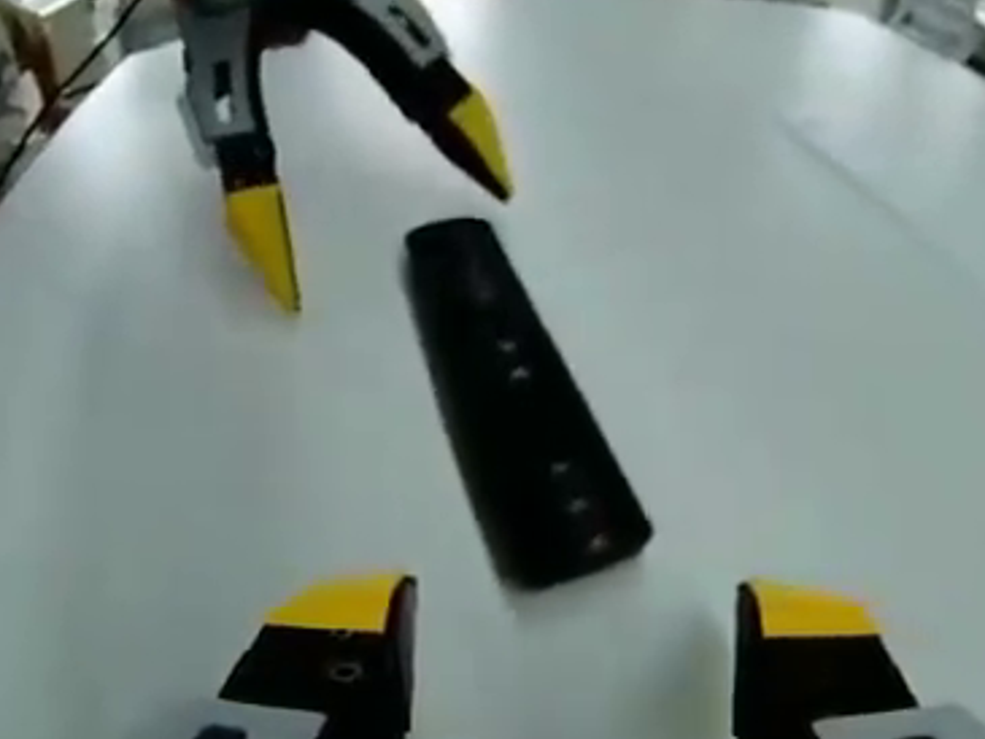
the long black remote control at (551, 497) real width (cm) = 4.1
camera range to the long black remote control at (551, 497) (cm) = 14.6
